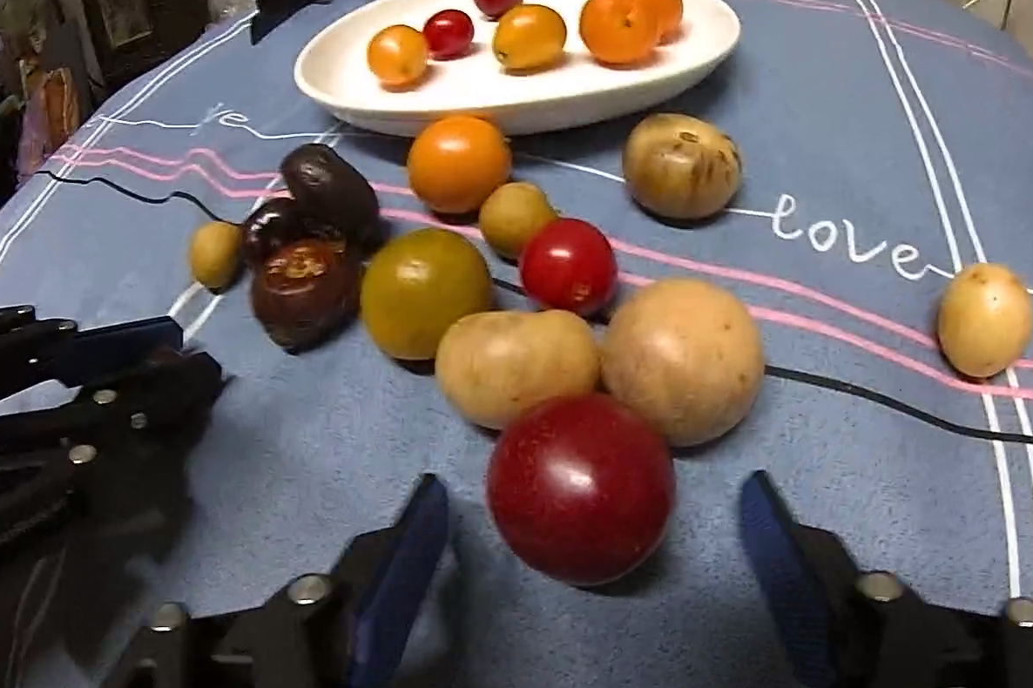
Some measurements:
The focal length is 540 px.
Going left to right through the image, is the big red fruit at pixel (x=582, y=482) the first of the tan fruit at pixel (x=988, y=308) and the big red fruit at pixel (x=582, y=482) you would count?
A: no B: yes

B: yes

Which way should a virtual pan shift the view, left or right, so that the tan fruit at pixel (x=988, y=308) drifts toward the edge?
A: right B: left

B: left

